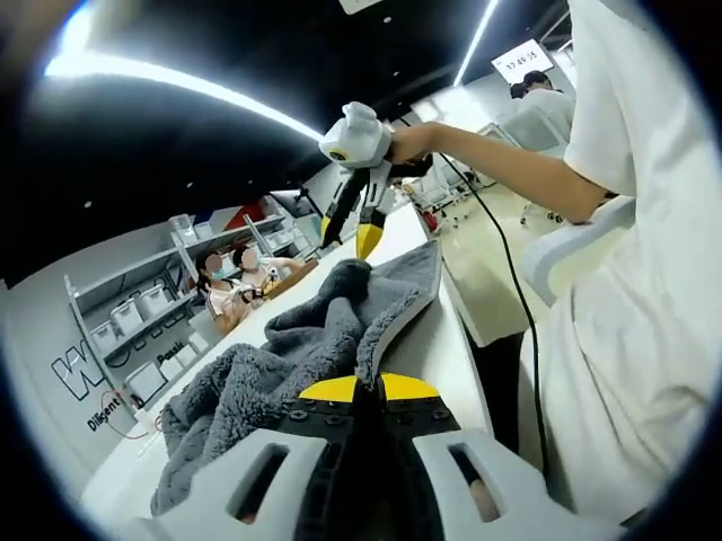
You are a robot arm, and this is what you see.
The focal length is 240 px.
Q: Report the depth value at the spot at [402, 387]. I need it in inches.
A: 3.7 inches, roughly.
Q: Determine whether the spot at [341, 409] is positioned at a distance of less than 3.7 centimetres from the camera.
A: nope
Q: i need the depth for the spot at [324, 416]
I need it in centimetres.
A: Somewhere near 7.1 centimetres.
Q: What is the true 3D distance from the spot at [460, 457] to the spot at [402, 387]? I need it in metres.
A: It's about 0.045 metres.
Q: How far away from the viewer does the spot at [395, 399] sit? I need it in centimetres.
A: Looks like 8.4 centimetres.
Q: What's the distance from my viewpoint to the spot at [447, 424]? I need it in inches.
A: Depth: 2.5 inches.
